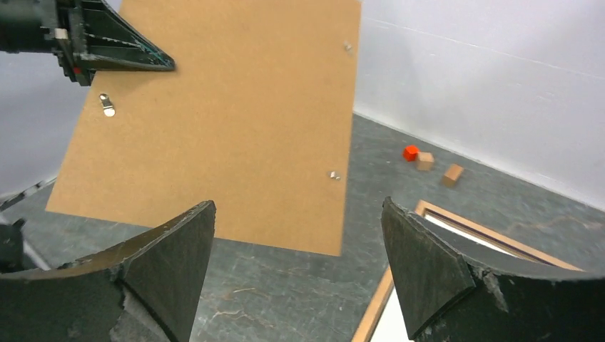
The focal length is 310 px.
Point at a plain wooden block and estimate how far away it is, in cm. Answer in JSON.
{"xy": [454, 171], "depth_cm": 65.8}
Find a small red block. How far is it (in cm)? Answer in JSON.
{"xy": [410, 151], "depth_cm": 70.2}
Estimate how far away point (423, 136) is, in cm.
77.5
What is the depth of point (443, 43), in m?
0.64
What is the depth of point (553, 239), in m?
0.57
